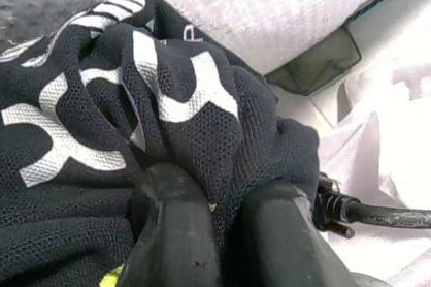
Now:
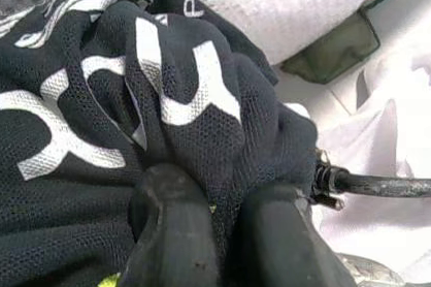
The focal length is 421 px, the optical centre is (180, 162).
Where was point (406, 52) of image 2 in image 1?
[387, 65]
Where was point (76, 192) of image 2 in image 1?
moved
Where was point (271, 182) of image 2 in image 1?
on the gripper
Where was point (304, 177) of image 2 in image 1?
on the gripper
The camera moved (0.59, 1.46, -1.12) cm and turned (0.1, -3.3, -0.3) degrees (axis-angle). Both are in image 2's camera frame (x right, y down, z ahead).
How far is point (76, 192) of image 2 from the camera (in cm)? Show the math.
Same point in image 1: it moved, so can't triangulate
Depth ≈ 9.4 cm
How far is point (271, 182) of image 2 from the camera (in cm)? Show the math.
Same point in image 1: it moves with the camera, so can't triangulate
Depth ≈ 8.5 cm
